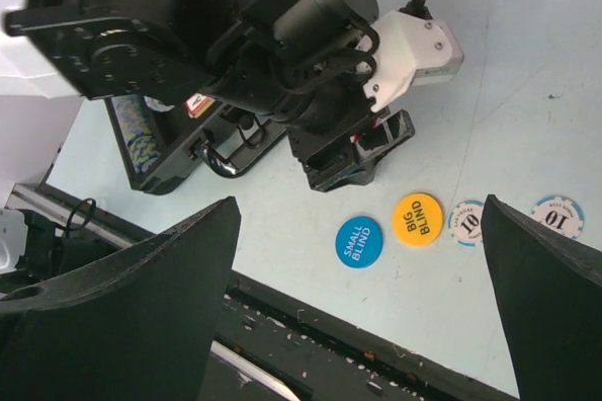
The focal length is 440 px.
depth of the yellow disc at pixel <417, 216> ~41.0 centimeters.
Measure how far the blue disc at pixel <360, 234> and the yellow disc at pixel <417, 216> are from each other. ~6.1 centimeters.
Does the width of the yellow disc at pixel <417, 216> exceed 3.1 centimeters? Yes.
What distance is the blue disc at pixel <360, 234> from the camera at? ~43.1 centimeters.
